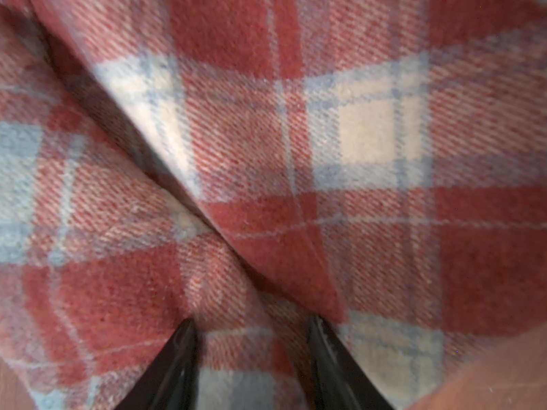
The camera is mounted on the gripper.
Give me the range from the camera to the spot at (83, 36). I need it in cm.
6.9 cm

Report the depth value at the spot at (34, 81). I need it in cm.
7.4 cm

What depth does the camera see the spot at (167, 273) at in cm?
9.2 cm

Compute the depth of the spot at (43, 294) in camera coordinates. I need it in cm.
8.4 cm

